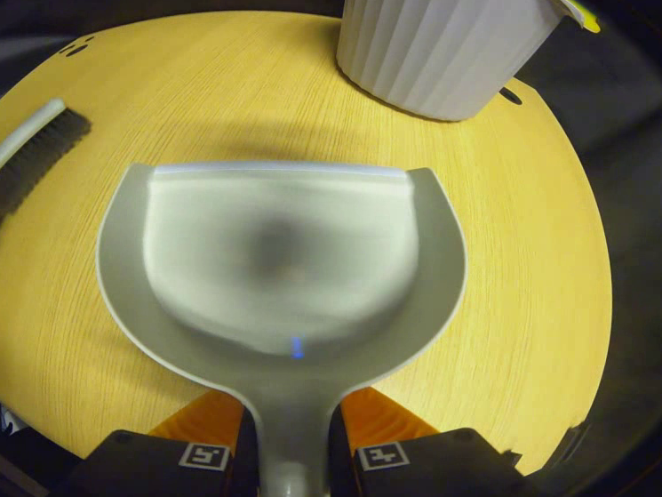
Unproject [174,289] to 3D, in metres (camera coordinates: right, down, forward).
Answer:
(-0.088, 0.027, 0.143)

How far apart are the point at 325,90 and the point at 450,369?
28.9cm

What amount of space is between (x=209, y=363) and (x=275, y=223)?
0.096m

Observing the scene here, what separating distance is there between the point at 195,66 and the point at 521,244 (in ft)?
1.285

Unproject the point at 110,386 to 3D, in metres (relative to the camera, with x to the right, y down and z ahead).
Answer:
(-0.146, 0.108, 0.128)

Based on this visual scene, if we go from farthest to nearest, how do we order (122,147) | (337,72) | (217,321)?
(337,72) > (122,147) > (217,321)

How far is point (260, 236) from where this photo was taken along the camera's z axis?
0.529ft

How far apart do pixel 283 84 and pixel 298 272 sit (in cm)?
21.3

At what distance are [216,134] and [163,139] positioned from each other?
0.049 m

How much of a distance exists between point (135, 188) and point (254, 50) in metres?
0.259

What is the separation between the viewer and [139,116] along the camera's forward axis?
0.198 metres

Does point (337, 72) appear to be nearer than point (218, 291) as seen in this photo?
No

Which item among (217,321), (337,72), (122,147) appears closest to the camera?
(217,321)

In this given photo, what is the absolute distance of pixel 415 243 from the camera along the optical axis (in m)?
0.172

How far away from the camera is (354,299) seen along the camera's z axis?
160 mm

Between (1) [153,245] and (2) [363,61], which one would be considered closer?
(1) [153,245]

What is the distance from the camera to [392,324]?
151 mm

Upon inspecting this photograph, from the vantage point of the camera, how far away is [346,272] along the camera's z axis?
165mm

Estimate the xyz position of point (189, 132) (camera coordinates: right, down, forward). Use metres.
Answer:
(-0.115, -0.112, 0.199)

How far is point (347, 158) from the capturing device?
211 millimetres

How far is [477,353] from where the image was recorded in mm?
177

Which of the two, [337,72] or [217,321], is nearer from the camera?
[217,321]

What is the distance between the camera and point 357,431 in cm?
8.5
